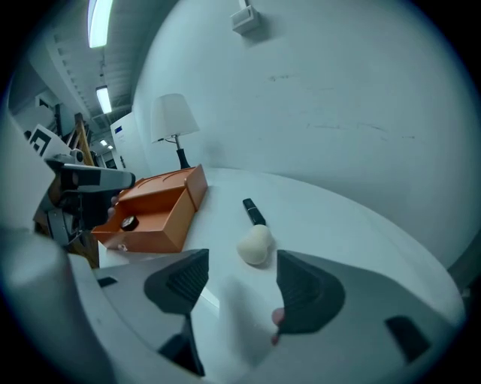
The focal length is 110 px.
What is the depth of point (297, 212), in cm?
21.1
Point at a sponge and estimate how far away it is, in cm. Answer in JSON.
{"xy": [252, 247], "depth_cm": 12.6}
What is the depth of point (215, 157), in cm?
56.7
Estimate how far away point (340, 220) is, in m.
0.170
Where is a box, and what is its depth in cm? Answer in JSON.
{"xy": [164, 203], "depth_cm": 25.0}
